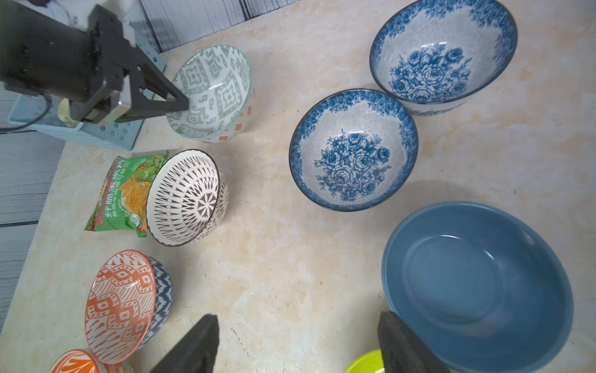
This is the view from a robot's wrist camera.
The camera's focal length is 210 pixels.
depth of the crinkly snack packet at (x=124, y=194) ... 305 millimetres
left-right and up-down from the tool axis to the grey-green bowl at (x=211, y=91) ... left 118 millimetres / up 77 millimetres
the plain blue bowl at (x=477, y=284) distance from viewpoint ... 180 millimetres
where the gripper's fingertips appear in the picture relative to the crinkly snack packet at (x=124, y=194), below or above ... below
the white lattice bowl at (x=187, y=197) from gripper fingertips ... 235 millimetres
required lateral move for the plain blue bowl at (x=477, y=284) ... right
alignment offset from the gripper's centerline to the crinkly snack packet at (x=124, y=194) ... left 253 millimetres / down 48 millimetres
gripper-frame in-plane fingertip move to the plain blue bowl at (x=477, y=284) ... right 156 millimetres / down 57 millimetres
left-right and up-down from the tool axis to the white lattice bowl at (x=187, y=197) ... left 145 millimetres / down 38 millimetres
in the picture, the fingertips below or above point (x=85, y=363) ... above
